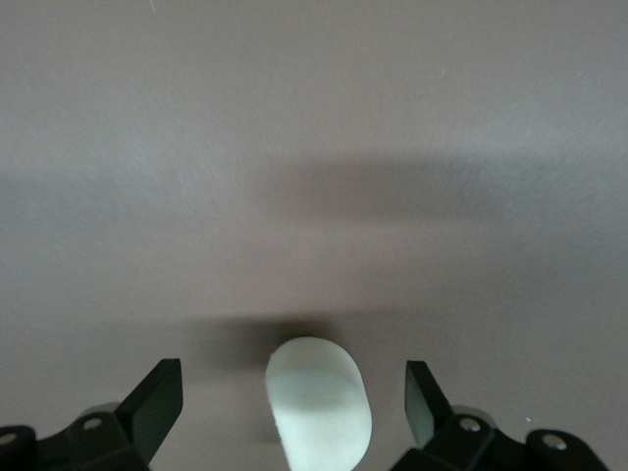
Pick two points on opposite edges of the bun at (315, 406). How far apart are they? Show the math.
True size: about 4.5 cm
Opposite edges: (274, 418), (365, 392)
Apparent size = sqrt((365 - 274)^2 + (418 - 392)^2) = 95 px
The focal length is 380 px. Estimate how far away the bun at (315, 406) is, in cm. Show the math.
Depth = focal length * true size / apparent size = 380 * 4.5 / 95 = 18.0 cm
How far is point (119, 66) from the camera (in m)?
0.173
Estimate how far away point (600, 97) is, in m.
0.183
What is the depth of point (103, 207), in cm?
18.3
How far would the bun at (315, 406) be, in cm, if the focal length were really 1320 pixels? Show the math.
Depth = focal length * true size / apparent size = 1320 * 4.5 / 95 = 62.5 cm
